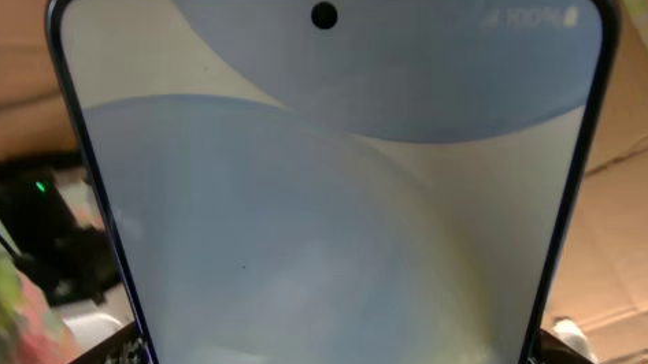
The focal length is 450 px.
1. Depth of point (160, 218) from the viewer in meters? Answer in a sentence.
Measured from the camera, point (160, 218) is 0.073 m away.
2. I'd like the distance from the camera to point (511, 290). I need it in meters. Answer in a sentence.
Point (511, 290) is at a depth of 0.075 m.
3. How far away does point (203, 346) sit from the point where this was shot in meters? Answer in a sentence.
Along the camera's viewing axis, point (203, 346) is 0.085 m out.
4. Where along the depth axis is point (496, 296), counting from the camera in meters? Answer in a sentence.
Looking through the camera, point (496, 296) is about 0.076 m away.
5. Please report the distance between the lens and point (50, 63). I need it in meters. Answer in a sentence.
Along the camera's viewing axis, point (50, 63) is 0.350 m out.
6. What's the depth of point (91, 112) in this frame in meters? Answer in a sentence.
Point (91, 112) sits 0.067 m from the camera.
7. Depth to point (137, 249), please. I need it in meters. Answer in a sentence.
Seen from the camera, point (137, 249) lies at a depth of 0.076 m.
